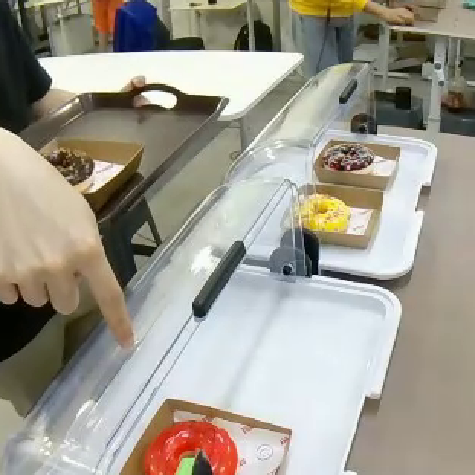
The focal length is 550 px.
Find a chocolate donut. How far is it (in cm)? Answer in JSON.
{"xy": [344, 158], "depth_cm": 96.3}
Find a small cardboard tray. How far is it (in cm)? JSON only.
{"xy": [365, 199], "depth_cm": 88.8}
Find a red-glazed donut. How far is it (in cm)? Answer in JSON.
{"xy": [161, 458], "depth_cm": 50.8}
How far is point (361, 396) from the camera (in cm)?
61.1
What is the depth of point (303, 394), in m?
0.612
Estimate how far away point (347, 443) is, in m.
0.553
